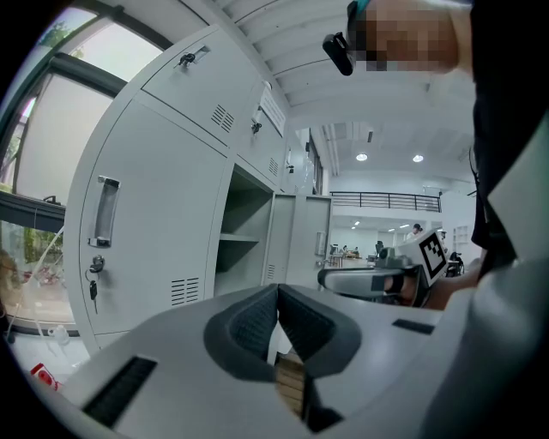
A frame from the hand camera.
How far away from the viewer does point (316, 207) sit? No need to be exact. Spell it out.
Answer:
fifty-two centimetres
How far away from the viewer does point (376, 161) sit? No need to be exact. Spell it out.
Answer:
four hundred fifty-four centimetres
How far away from the viewer does point (376, 223) sit? No need to be exact. Spell it out.
Answer:
five hundred centimetres
How far away from the viewer does point (291, 308) sit? No need to be exact. Spell it out.
Answer:
eight centimetres
How far away from the viewer does point (187, 147) sit? No need to be exact. Spell it out.
Answer:
twenty-three centimetres
How far away from the viewer does point (280, 132) sit? No need to be exact. Spell it out.
Answer:
fifty-eight centimetres
Is the gap between the camera and point (352, 156) smaller than 220 centimetres?
Answer:
no
Point (316, 207) is how far from point (280, 132)? No need to be exact. Spell it out.
Answer:
forty-one centimetres
